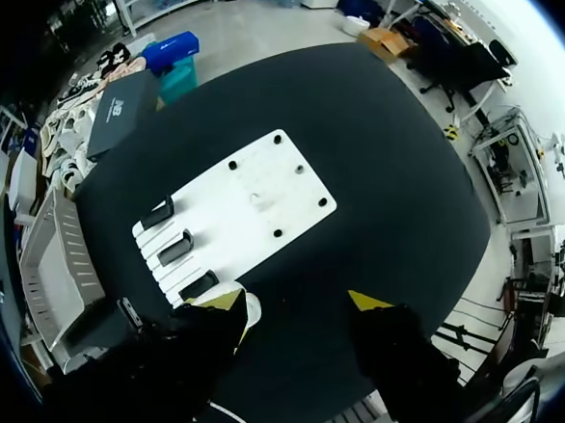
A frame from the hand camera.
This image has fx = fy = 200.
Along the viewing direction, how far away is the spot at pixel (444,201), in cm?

33.7 cm

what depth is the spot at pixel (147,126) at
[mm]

306 mm

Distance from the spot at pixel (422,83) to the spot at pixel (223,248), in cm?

235.4 cm

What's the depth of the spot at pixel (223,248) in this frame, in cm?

27.8 cm

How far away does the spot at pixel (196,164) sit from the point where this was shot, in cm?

30.1 cm

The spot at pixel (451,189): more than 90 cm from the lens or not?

nope

